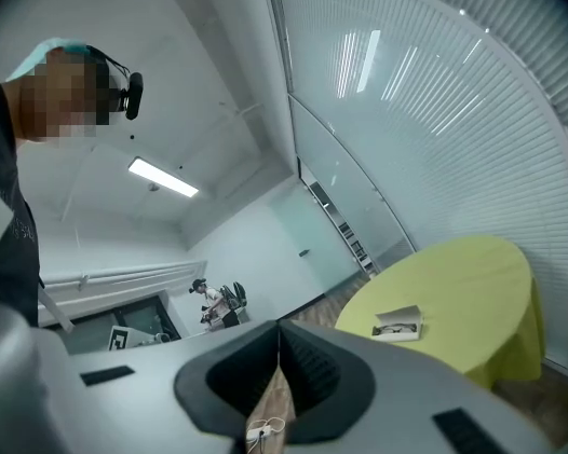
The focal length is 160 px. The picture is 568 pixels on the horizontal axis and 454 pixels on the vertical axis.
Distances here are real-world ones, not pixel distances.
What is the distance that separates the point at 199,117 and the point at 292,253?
9.322 ft

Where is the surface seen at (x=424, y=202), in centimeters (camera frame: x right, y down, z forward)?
(79.6, -15.2, 76.6)

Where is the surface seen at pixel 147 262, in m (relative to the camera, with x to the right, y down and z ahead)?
(-2.440, 0.605, 2.327)

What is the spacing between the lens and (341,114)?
0.985 metres

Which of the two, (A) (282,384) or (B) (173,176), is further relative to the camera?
(B) (173,176)

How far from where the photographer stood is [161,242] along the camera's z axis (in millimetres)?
2905

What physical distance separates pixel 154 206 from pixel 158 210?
185 millimetres

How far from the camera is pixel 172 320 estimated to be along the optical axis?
91.06 inches

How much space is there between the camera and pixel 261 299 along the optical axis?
3115mm

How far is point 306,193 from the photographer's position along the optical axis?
329.9 cm

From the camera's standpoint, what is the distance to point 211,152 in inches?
108.44

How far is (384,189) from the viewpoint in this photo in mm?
1067

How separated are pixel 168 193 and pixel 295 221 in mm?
2578

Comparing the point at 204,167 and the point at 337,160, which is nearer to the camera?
the point at 337,160

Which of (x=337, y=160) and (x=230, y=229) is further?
(x=230, y=229)

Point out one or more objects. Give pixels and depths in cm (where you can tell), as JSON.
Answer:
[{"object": "table", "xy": [473, 273]}, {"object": "case", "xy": [399, 321], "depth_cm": 42.2}]

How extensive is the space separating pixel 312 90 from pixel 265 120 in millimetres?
1915

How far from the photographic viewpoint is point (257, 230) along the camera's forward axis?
10.925 ft
